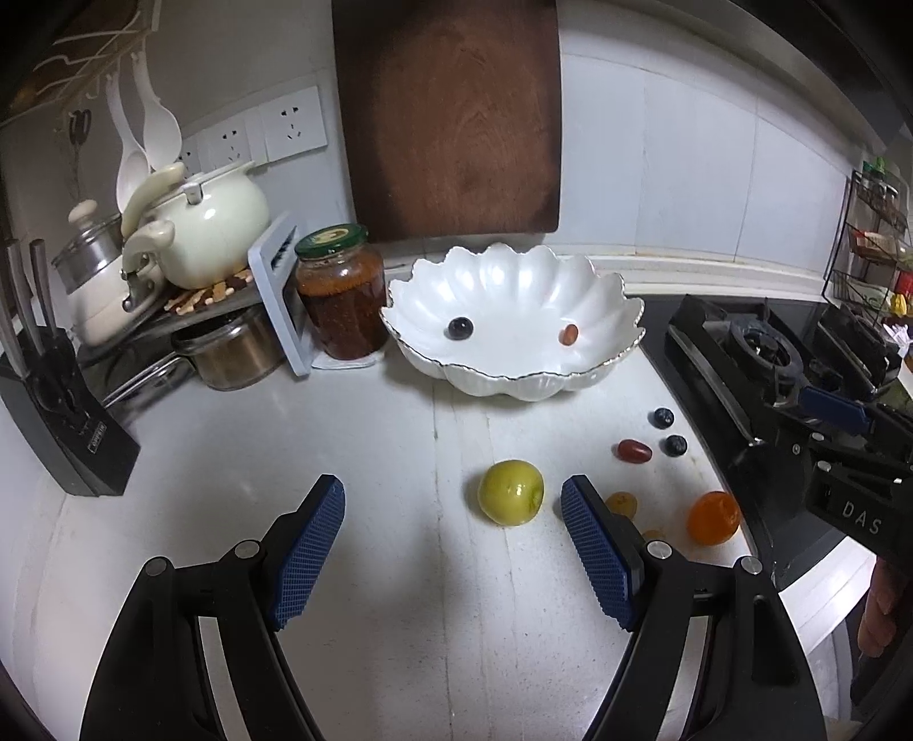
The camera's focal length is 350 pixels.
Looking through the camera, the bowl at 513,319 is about 43.0 cm away.
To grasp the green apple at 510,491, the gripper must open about 4.7 cm.
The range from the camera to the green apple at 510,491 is 22.3 cm.
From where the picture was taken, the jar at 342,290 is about 33.3 cm away.
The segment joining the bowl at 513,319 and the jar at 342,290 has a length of 21.2 cm.
